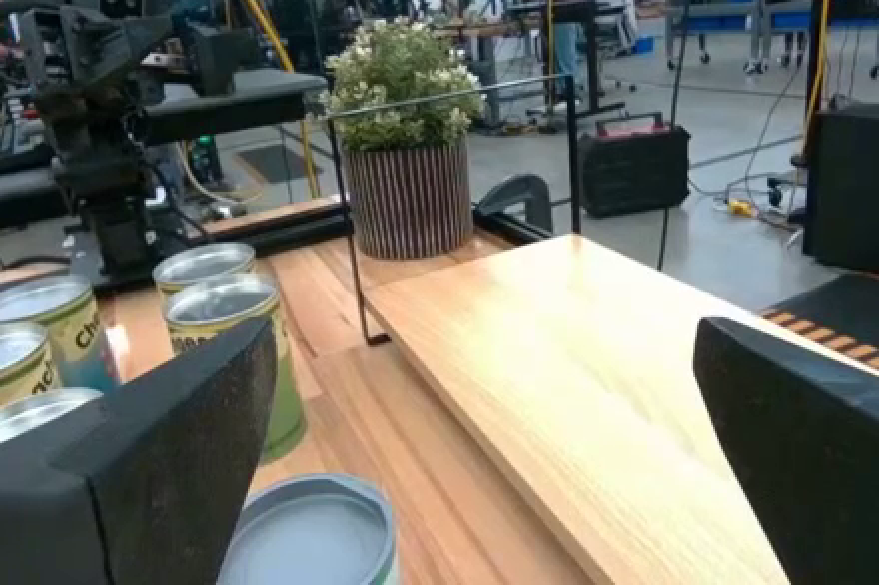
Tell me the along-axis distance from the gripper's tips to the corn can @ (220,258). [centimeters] 31.1
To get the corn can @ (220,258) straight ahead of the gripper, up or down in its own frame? down
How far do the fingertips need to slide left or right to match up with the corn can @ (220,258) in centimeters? left by 16.1
